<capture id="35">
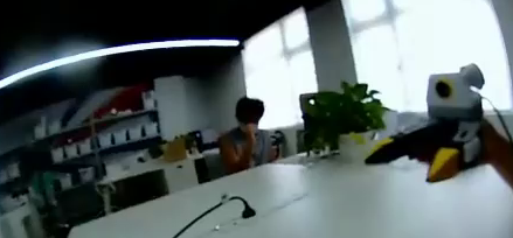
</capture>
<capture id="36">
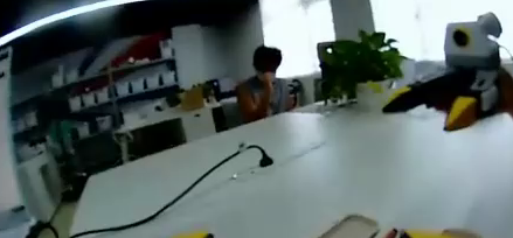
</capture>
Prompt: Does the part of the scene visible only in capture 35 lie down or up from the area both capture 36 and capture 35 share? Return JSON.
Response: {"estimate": "up"}

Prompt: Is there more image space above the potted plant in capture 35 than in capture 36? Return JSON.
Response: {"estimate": "yes"}

